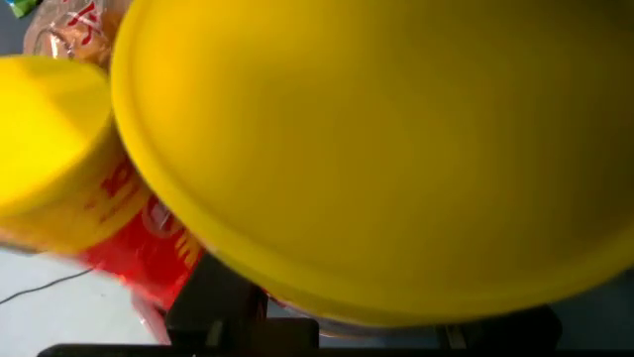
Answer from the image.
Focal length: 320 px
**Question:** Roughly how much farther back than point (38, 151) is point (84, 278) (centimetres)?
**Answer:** 112.0 cm farther.

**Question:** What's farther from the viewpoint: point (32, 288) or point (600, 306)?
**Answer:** Point (32, 288) lies farther out.

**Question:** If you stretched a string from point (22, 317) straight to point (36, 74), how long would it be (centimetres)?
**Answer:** Looks like 152.8 cm.

